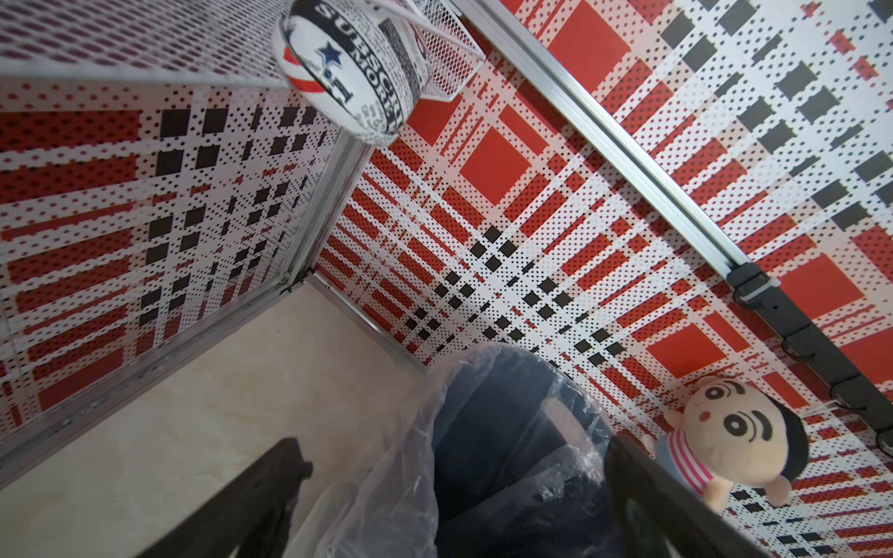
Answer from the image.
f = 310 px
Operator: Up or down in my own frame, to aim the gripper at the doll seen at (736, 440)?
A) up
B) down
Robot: B) down
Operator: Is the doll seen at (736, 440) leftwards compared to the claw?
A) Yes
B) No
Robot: B) No
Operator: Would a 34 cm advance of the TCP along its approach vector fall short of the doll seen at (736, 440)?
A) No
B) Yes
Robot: A) No
